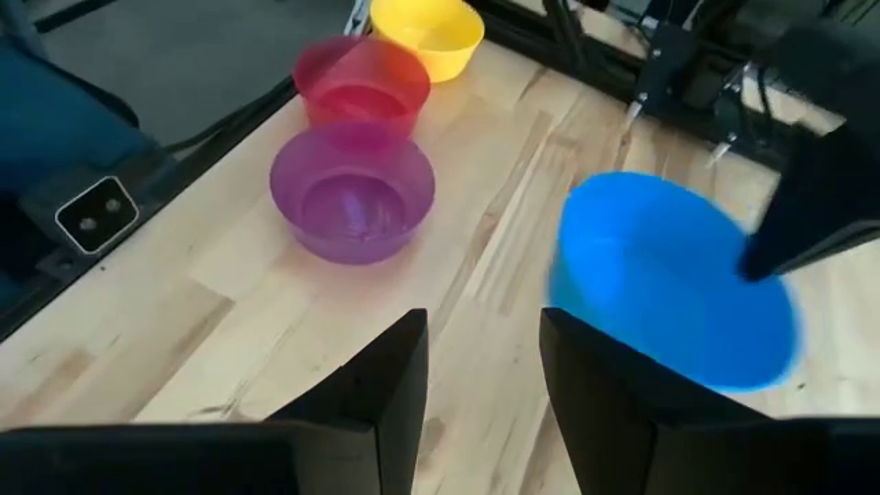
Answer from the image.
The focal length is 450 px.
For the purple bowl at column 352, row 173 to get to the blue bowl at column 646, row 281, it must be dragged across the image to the right.
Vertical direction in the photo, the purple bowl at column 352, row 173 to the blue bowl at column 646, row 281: down.
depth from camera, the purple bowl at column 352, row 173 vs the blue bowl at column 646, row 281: farther
